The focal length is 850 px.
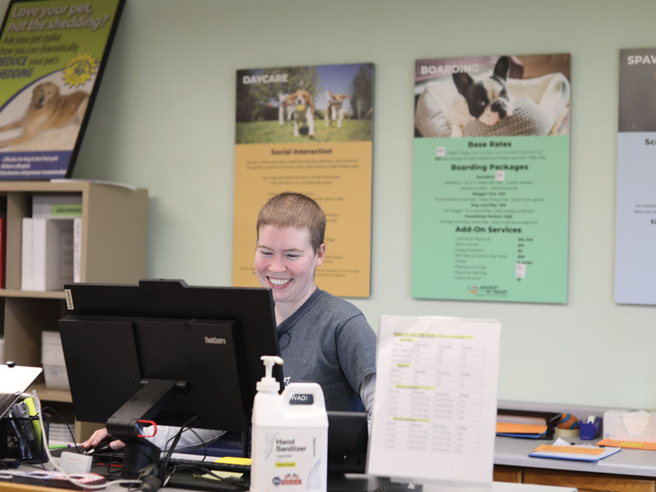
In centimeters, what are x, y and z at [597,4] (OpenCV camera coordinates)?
(94, -84, 297)

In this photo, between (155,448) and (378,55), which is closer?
(155,448)

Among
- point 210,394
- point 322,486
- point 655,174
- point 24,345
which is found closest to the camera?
point 322,486

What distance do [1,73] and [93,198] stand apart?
0.94 meters

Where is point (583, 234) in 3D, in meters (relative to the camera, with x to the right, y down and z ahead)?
(0.89, -0.04, 2.96)

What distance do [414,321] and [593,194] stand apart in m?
1.79

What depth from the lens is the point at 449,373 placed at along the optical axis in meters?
1.34

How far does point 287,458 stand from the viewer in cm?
131

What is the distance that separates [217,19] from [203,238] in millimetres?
891

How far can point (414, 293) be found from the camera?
3.14 meters

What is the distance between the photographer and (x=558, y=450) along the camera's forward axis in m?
2.53

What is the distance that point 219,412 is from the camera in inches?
62.4

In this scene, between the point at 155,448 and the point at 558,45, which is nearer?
the point at 155,448

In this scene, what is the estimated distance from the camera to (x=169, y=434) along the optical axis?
1737 mm

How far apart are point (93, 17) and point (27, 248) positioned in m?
1.02

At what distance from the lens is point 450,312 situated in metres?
3.11

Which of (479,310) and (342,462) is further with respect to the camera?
(479,310)

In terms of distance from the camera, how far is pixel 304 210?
1.90 metres

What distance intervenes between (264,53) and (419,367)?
2.27m

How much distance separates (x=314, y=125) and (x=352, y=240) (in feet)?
1.54

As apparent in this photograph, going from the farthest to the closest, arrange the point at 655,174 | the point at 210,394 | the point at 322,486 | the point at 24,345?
the point at 24,345 > the point at 655,174 > the point at 210,394 > the point at 322,486

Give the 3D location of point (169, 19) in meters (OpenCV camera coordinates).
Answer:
(-0.65, -0.93, 3.51)

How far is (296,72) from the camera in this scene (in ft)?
10.8
